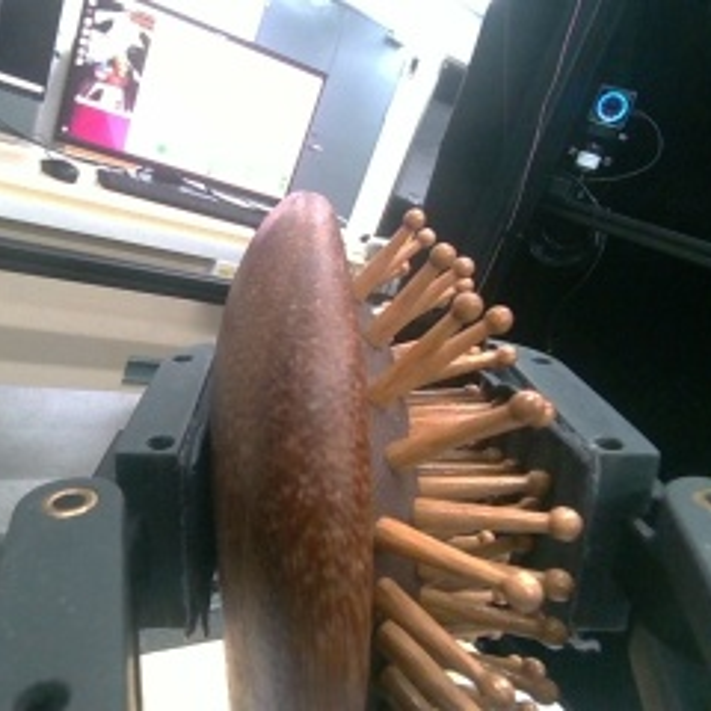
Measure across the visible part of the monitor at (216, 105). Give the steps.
Actual size ≈ 59.8 cm
Edges: (73, 64), (307, 131)
Size in pixels = √((307 − 73)² + (131 − 64)²) = 243 px
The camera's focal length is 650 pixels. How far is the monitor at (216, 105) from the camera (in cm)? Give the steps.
Distance from the camera = focal length × actual size ÷ size in pixels = 650 × 59.8 ÷ 243 = 160.0 cm
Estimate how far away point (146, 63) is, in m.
1.483
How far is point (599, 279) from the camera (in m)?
1.330
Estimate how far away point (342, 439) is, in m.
0.074
